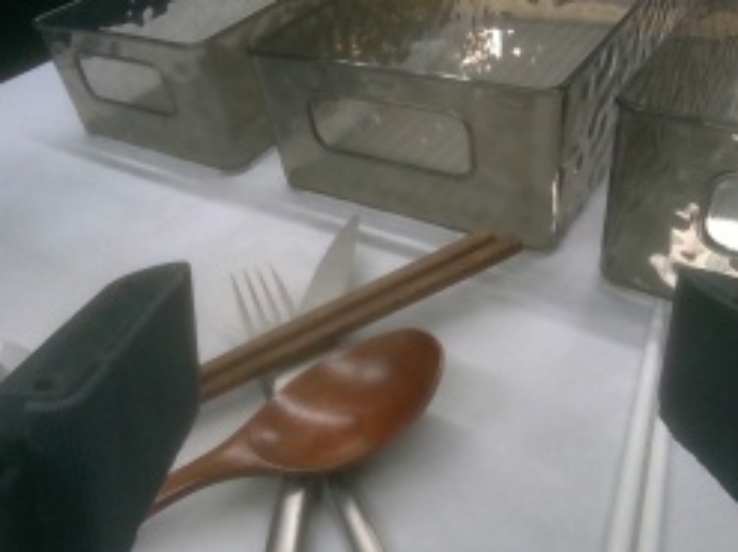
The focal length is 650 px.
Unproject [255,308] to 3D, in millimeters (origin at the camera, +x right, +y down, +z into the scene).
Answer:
(-48, 14, 279)

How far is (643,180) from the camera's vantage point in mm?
218

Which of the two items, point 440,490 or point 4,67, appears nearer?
point 440,490

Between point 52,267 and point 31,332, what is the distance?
4.7 cm

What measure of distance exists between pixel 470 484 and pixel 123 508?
0.148 m

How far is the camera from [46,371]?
6.7cm

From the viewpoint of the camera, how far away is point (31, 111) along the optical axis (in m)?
0.478

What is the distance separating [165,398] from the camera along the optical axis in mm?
82

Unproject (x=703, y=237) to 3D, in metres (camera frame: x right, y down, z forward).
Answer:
(0.112, -0.013, 0.216)

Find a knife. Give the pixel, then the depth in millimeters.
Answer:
[342, 264], 269 millimeters

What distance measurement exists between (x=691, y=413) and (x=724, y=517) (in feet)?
0.384

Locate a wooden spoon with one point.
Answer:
(327, 416)

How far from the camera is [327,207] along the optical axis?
1.071ft

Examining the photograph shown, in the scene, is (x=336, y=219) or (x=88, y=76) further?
(x=88, y=76)

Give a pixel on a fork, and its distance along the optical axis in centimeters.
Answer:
[261,302], 28.0 centimeters

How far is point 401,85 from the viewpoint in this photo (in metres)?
0.258

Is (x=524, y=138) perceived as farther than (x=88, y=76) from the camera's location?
No

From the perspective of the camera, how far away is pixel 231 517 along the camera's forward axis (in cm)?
20.4

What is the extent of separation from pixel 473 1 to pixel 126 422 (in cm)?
46.7

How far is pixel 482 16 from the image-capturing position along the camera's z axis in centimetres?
48.5
